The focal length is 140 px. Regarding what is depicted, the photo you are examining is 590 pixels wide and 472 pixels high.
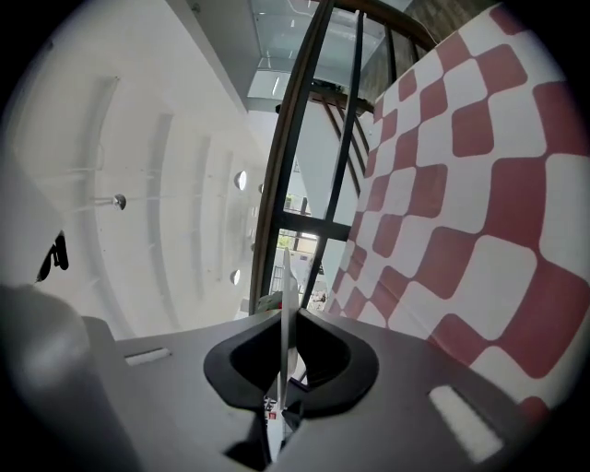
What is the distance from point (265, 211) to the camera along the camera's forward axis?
1.418 ft

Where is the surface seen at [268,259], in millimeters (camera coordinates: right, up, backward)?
(-99, -78, -486)

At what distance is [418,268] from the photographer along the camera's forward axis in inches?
6.70

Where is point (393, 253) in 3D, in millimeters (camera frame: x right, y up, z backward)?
(181, -31, -230)

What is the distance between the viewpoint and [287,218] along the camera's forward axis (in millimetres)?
463

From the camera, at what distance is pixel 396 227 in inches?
9.21

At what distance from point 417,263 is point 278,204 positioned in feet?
1.27

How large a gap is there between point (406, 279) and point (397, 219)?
115 mm

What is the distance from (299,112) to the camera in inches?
13.97

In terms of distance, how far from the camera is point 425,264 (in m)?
0.16

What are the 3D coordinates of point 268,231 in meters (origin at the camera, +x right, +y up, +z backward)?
(-0.091, 0.019, -0.450)

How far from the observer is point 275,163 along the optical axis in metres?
0.40

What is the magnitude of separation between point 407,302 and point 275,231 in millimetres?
400

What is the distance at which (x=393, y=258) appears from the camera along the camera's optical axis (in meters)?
0.23

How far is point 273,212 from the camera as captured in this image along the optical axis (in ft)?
1.45
